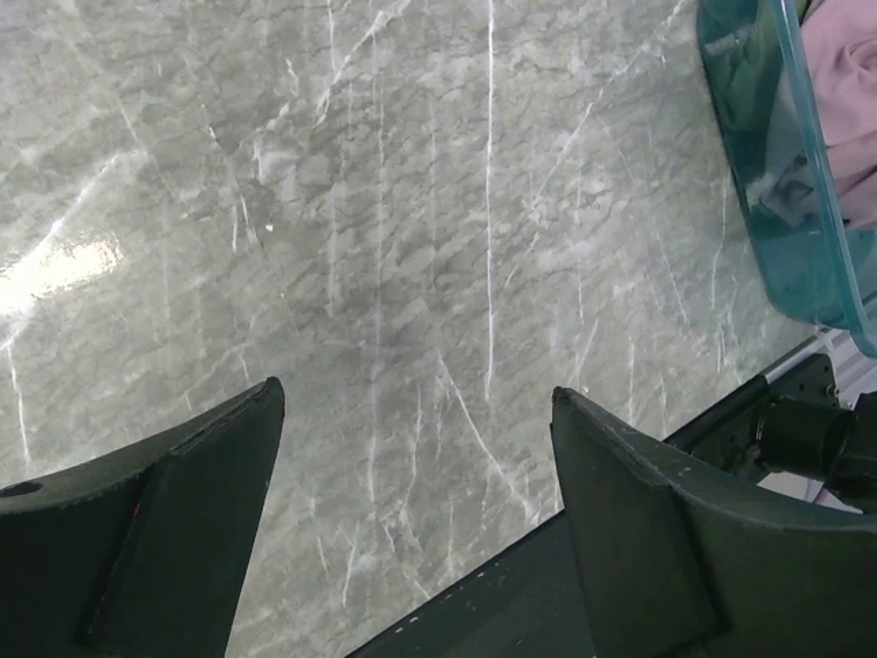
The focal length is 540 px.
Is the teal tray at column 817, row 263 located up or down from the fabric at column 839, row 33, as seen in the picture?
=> Down
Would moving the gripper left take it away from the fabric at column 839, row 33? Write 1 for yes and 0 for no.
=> 1
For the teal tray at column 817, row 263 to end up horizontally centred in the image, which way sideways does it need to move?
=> Left
